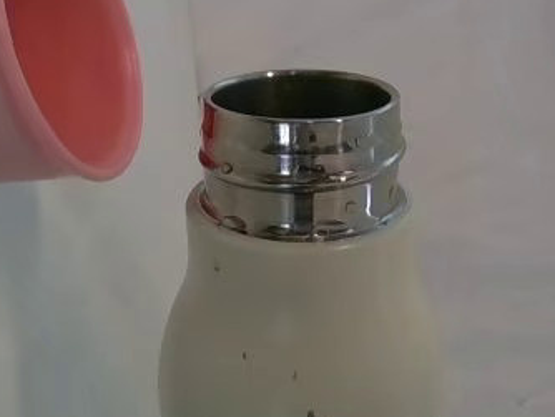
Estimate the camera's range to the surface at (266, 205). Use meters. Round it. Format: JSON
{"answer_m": 0.12}

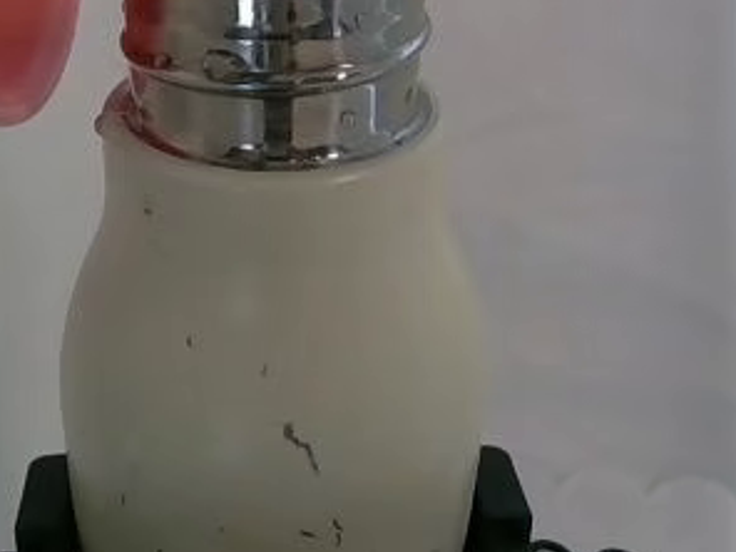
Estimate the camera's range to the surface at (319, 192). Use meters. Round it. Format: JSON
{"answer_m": 0.12}

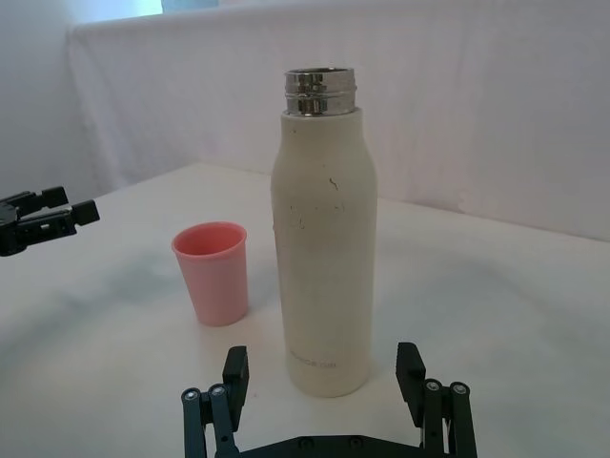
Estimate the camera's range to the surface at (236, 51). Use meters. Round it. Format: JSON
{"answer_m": 0.65}

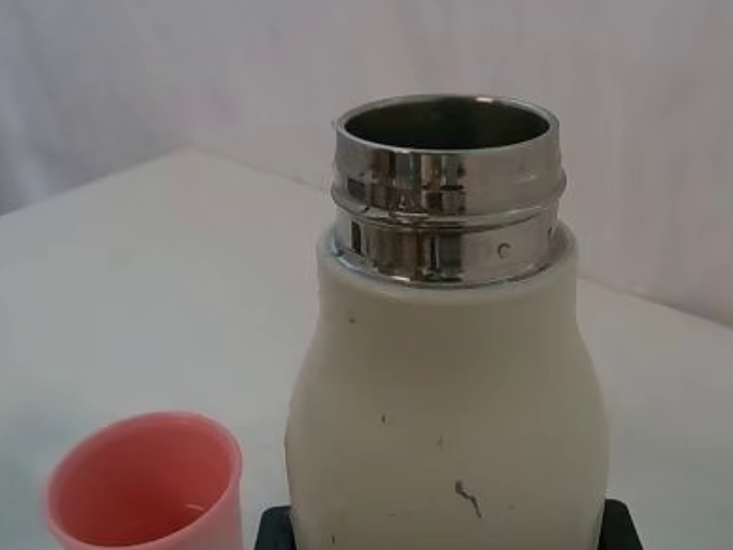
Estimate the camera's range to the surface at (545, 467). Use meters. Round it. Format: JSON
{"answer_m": 0.13}

